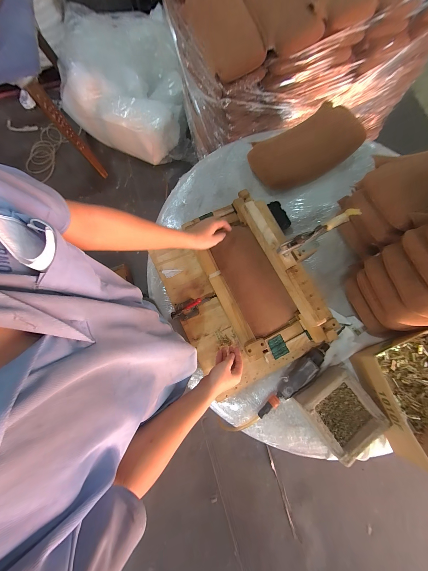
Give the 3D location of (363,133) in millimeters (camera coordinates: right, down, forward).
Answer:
(548, -557, 757)

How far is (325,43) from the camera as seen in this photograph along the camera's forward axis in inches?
29.80

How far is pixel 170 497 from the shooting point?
4.056ft

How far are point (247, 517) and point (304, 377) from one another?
1.190 metres

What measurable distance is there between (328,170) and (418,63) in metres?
0.754

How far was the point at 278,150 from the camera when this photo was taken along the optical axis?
0.774 metres

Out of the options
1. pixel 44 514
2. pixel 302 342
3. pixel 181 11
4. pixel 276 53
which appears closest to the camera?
pixel 44 514

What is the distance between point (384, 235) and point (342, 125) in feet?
1.631

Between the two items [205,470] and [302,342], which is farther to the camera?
[205,470]

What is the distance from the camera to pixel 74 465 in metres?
0.164

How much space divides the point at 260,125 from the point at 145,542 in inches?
89.40

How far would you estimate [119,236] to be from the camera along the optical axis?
0.421 m

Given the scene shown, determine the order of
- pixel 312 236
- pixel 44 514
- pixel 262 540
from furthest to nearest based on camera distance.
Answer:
pixel 262 540, pixel 312 236, pixel 44 514

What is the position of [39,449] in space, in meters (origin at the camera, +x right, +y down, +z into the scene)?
(-0.122, 0.115, 0.144)

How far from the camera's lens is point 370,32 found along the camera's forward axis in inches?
31.23

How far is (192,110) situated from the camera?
4.070 feet

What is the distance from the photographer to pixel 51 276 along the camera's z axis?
7.51 inches

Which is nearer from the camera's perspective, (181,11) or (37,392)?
(37,392)

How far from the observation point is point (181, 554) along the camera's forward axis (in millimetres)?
1157

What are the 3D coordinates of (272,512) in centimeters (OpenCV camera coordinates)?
(32.6, 126.8, 115.1)

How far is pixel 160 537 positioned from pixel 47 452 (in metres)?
1.679

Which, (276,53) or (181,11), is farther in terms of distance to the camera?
(181,11)

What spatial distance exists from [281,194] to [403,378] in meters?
0.721
